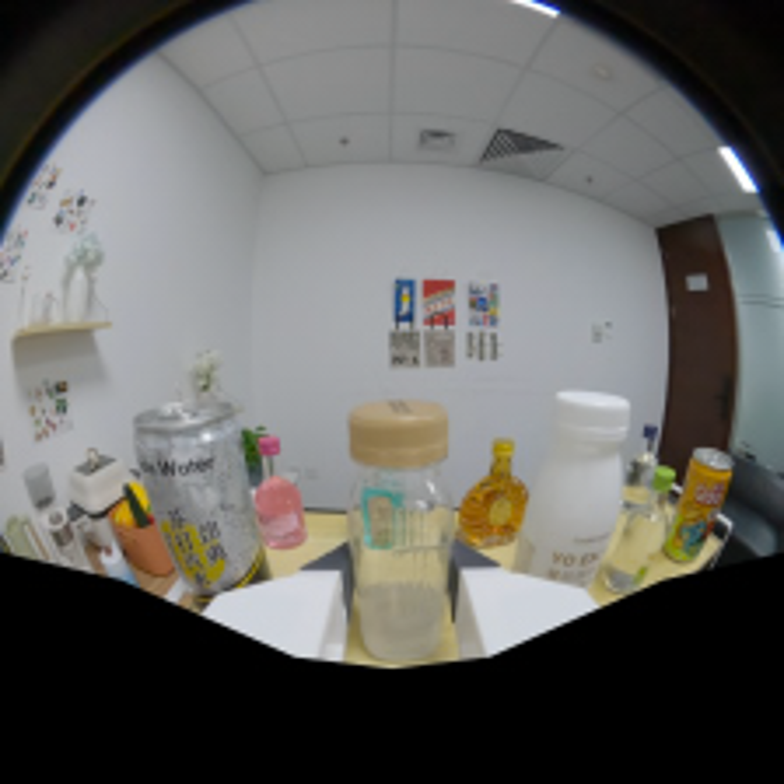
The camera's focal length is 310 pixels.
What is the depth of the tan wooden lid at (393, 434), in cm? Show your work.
Actual span ≈ 2.9 cm
Edge pixels: (351, 434), (446, 434)
Apparent span = 446 - 351 = 95 px
Distance from the camera = focal length × actual span / apparent span = 310 × 2.9 / 95 = 9.5 cm
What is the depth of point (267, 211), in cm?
173.0
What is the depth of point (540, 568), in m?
0.118
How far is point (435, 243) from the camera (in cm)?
179.9
